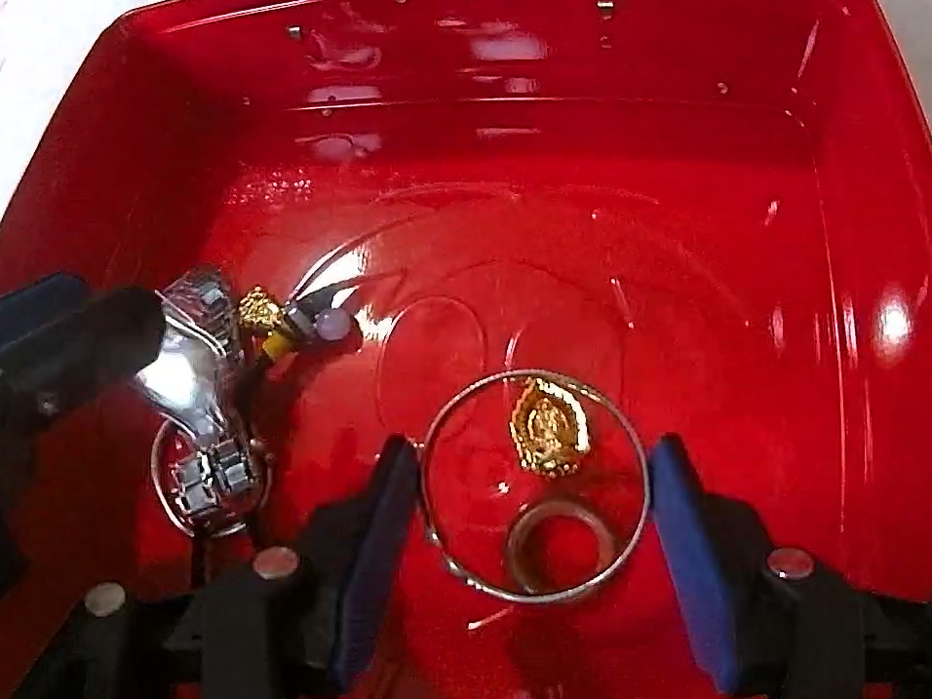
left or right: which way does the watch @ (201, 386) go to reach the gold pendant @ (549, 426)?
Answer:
Right.
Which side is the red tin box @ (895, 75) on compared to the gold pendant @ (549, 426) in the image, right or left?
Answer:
Right.
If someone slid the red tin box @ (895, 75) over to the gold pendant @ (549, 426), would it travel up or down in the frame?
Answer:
Down.
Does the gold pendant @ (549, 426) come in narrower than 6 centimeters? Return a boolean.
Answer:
True
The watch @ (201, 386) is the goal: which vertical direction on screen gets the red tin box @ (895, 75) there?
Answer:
Down.
